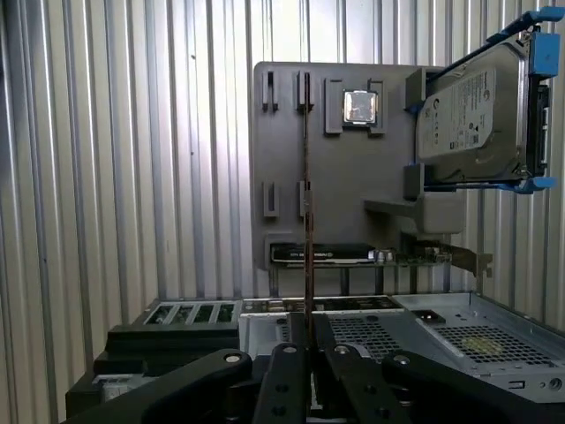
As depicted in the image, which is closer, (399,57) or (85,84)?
(85,84)

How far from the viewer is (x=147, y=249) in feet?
1.20

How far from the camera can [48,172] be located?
35.1 cm

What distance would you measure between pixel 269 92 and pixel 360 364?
0.30 meters

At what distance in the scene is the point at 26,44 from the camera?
13.46 inches

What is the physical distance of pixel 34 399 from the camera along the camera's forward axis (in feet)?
1.21

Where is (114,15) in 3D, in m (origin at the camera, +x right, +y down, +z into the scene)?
(-0.170, -0.202, 0.347)

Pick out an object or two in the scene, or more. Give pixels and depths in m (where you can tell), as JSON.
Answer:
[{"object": "green expansion card", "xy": [371, 256], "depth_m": 0.304}, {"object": "grey parts tray", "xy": [335, 176], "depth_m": 0.368}, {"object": "ram", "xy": [307, 176]}, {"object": "processor chip", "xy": [360, 107], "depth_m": 0.352}]

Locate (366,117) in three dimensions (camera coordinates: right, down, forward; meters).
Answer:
(0.085, -0.100, 0.354)

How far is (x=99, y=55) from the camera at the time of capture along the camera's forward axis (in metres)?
0.35

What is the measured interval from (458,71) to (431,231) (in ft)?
0.50

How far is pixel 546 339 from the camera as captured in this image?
0.28 m

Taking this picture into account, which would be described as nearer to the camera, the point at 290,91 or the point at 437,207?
the point at 437,207

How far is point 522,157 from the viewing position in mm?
233

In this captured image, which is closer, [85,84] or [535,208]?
[85,84]

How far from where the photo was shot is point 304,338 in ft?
0.41

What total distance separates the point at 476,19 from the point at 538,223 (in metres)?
0.24

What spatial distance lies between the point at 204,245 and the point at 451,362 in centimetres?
24.8
